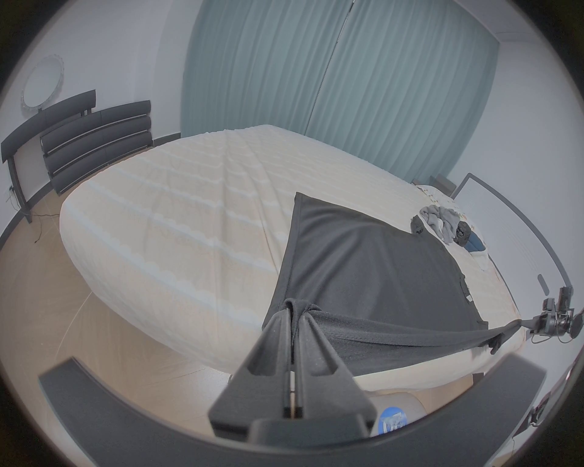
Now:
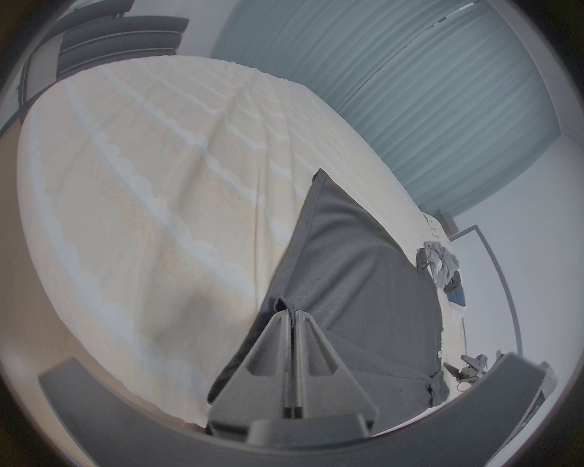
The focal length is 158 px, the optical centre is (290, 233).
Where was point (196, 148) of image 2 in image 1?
[218, 208]
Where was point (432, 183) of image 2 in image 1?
[412, 155]
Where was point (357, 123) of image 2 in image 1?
[325, 135]
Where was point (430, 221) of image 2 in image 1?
[425, 190]
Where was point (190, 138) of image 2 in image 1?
[212, 203]
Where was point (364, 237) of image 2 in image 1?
[344, 224]
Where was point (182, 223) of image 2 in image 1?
[228, 246]
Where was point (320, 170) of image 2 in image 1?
[297, 192]
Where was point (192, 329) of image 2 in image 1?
[247, 291]
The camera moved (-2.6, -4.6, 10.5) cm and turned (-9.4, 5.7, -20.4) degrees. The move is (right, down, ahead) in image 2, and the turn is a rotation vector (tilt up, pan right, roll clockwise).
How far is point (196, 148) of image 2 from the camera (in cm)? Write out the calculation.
Match in image 1: (218, 208)
Lens distortion: too large to triangulate
Depth ≈ 13.8 cm
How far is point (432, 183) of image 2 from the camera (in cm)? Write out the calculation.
Match in image 1: (412, 155)
Lens distortion: too large to triangulate
Depth ≈ 125.9 cm
